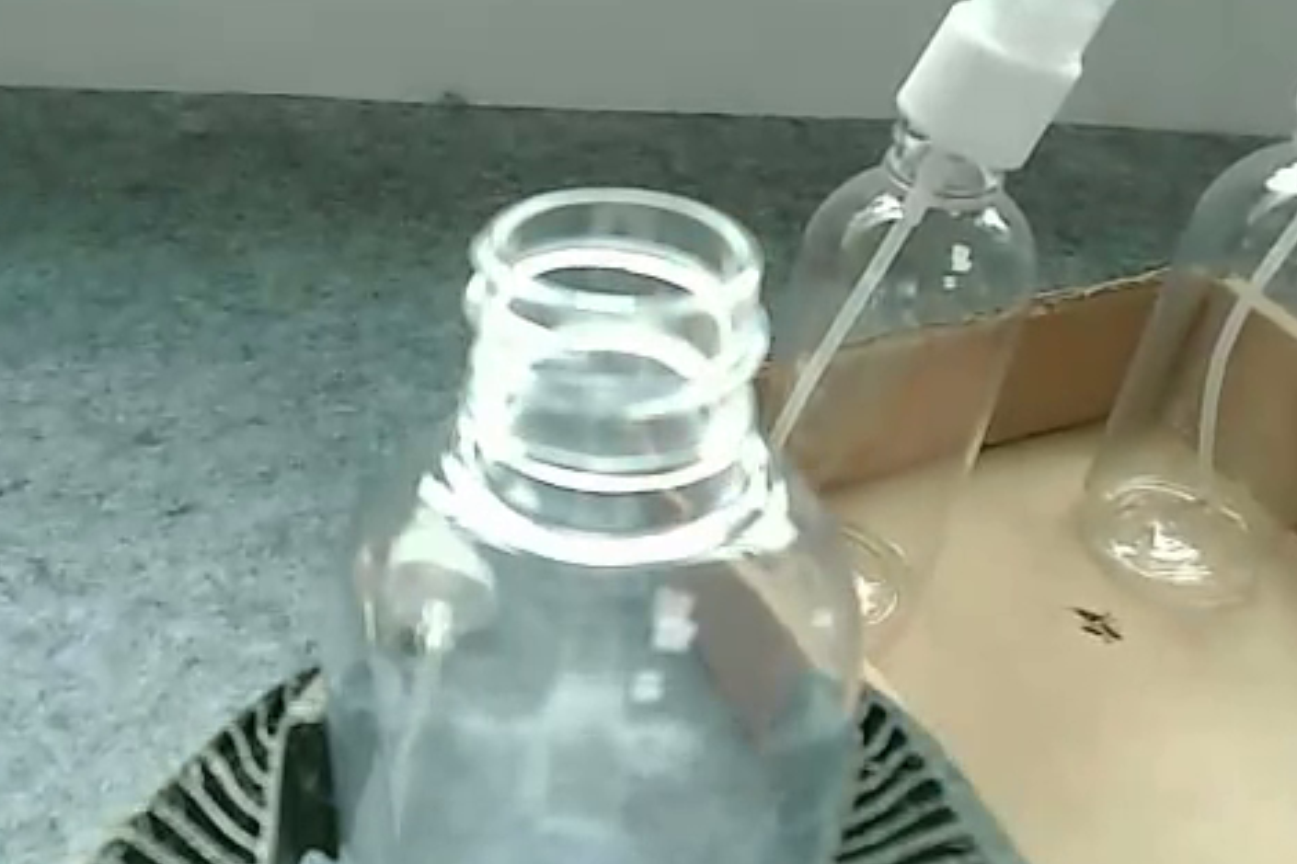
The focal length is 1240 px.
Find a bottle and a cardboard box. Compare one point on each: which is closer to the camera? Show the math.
Bottle: pixel (909, 293), depth ≈ 21.8 cm
Cardboard box: pixel (1171, 763), depth ≈ 24.5 cm
Comparison: 21.8 < 24.5
Closer: bottle
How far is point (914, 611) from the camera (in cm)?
26.5
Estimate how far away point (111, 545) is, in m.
0.279
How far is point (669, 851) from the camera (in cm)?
9.8
